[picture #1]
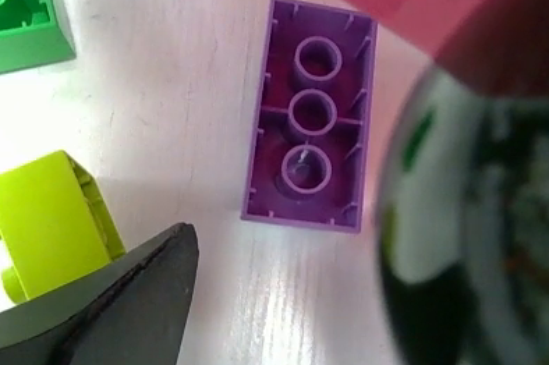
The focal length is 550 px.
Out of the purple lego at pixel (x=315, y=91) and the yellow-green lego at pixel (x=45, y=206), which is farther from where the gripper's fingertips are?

the yellow-green lego

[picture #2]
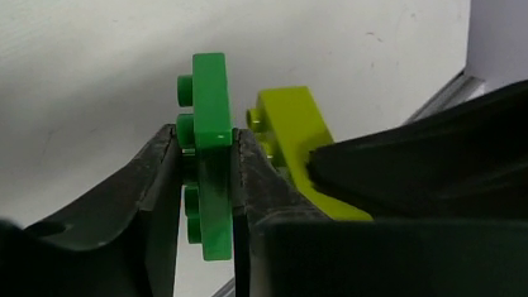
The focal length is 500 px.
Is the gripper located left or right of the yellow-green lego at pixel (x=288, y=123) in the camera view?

left

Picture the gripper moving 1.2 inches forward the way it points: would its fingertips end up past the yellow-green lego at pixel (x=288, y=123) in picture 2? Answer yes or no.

yes

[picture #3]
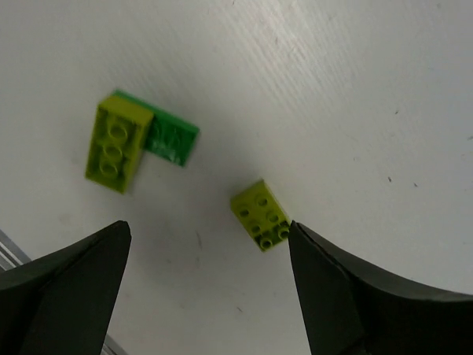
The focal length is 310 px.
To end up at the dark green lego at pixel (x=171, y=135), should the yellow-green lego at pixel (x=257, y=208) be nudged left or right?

left

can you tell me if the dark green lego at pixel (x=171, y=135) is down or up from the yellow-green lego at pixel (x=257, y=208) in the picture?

up

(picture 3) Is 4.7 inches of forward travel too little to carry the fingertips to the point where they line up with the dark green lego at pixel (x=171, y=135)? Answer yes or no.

no

